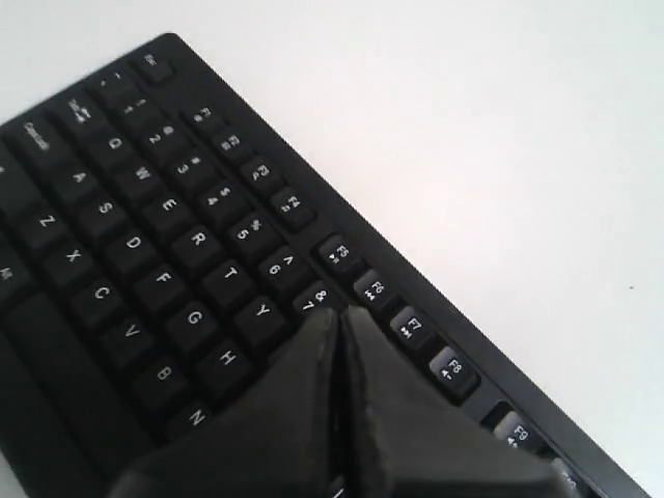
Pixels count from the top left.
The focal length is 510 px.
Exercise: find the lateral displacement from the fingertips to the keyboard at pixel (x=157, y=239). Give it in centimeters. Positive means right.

-6.6

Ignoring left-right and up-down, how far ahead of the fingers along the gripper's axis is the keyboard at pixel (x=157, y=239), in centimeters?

7.8

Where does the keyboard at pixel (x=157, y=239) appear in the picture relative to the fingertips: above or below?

above

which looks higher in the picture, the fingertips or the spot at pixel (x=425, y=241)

the spot at pixel (x=425, y=241)

